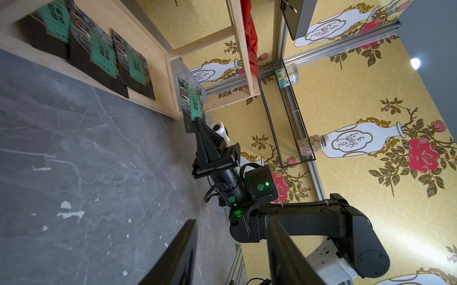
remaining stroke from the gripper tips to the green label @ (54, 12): 139 mm
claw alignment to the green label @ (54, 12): Left by 180 mm and up by 123 mm
